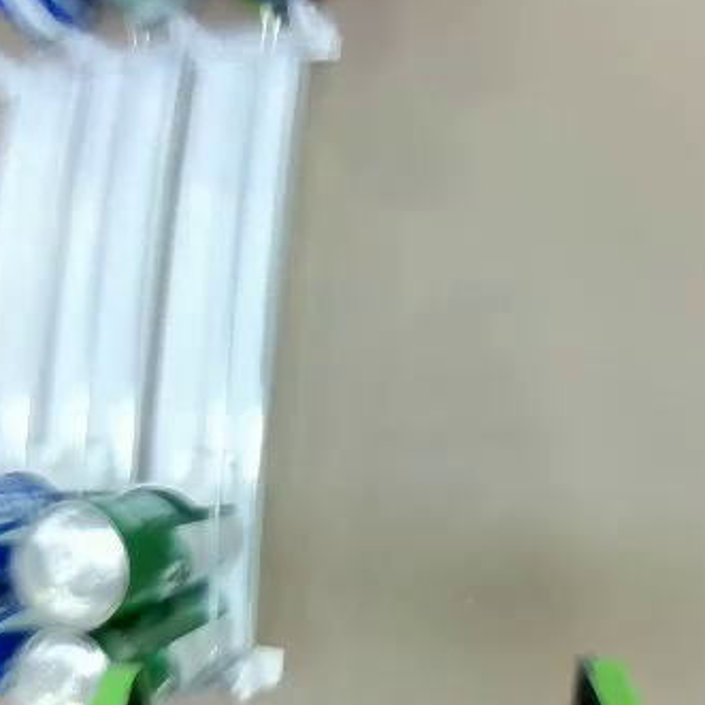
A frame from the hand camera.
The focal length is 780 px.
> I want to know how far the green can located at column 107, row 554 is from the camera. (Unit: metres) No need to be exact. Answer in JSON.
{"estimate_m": 0.29}
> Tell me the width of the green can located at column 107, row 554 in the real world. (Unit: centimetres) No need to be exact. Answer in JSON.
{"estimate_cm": 5}
